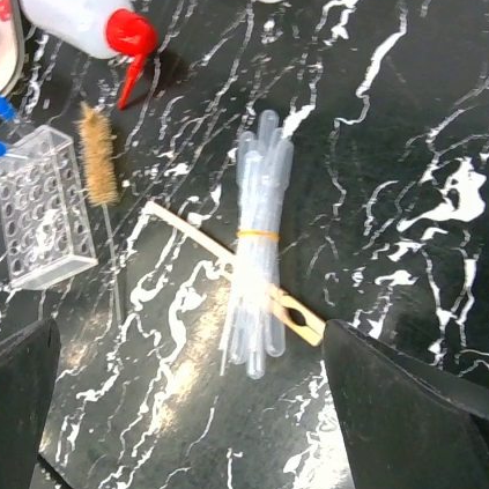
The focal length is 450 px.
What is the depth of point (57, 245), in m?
0.428
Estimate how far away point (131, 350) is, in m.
0.380
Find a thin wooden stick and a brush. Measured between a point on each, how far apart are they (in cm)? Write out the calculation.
Thin wooden stick: at (284, 302), depth ≈ 30.9 cm
Brush: at (94, 126), depth ≈ 40.0 cm
Difference across the image ≈ 21.2 cm
Depth difference = 40.0 - 30.9 = 9.1 cm
Distance = √(difference across the image² + depth difference²) = √(21.2² + 9.1²) = 23.1 cm
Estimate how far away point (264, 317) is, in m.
0.294
